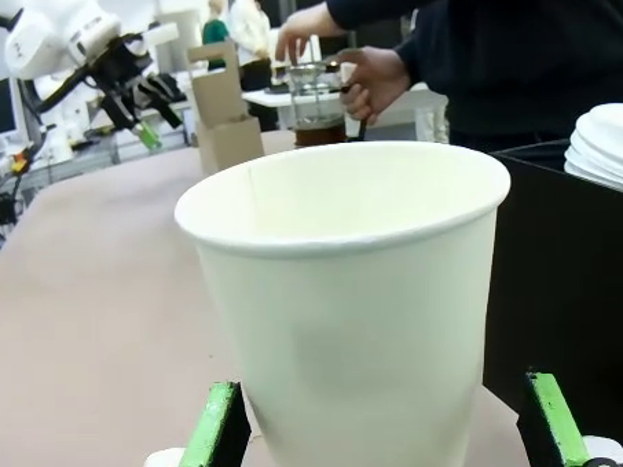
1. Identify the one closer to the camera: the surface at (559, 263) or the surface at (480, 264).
the surface at (480, 264)
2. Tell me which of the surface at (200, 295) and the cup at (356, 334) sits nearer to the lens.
the cup at (356, 334)
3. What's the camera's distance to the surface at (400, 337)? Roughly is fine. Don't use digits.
ninety-nine millimetres
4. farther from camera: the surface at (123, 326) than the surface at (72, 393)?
yep
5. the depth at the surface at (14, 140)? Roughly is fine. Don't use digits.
two thousand eight hundred eight millimetres
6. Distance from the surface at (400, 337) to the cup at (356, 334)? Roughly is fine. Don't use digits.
nine millimetres
